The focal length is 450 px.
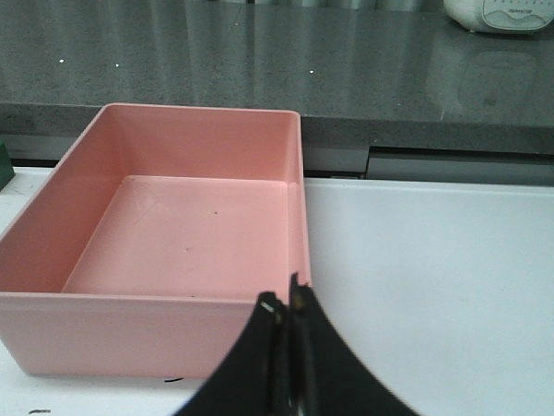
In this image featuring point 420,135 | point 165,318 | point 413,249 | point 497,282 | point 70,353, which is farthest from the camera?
point 420,135

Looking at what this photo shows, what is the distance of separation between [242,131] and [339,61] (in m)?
0.285

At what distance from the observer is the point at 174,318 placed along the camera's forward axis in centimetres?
32.0

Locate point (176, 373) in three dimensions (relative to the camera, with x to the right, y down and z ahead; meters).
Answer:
(-0.080, 0.131, 0.366)

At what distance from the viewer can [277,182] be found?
0.613m

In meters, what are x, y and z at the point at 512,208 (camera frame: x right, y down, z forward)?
(0.303, 0.001, 0.590)

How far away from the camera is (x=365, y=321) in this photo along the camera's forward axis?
1.411 feet

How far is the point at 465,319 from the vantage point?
43.7 cm

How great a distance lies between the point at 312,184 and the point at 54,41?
0.525 metres

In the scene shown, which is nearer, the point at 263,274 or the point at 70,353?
the point at 70,353

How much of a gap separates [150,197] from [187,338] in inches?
10.88

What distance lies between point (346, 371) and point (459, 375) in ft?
1.180

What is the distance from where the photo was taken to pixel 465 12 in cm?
92.5

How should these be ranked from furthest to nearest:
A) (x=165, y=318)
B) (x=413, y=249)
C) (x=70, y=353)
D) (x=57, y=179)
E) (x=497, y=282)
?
(x=413, y=249), (x=497, y=282), (x=57, y=179), (x=70, y=353), (x=165, y=318)

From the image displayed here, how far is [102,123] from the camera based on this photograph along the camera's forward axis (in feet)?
1.763

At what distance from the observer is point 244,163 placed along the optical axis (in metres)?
0.599

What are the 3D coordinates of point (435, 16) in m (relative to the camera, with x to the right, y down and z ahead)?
(0.367, -0.444, 1.051)

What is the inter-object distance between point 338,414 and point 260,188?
21.19 inches

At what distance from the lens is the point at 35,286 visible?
395 millimetres

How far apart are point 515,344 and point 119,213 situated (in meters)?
0.438

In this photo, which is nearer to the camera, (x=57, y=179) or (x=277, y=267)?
(x=57, y=179)

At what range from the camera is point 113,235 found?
20.05 inches

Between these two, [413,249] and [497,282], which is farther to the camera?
[413,249]
